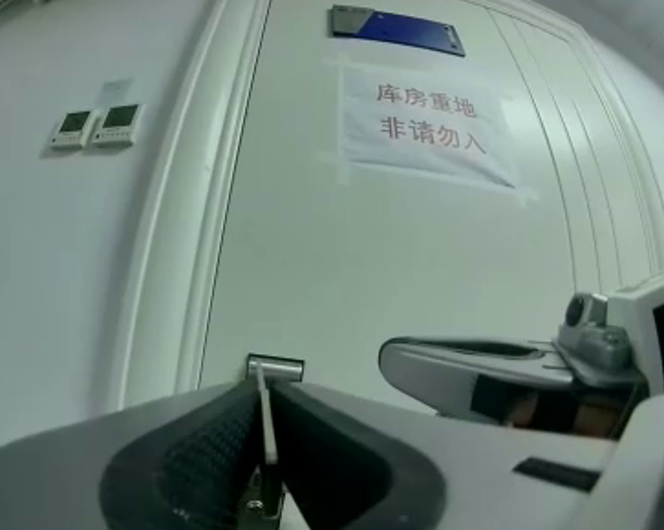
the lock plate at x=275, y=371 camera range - 317 mm.
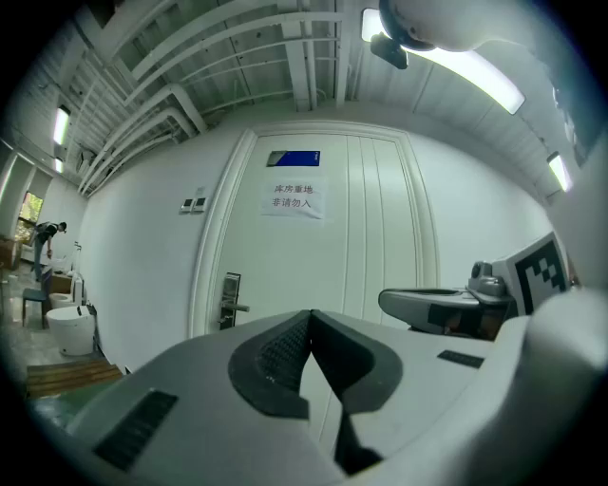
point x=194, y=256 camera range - 614 mm.
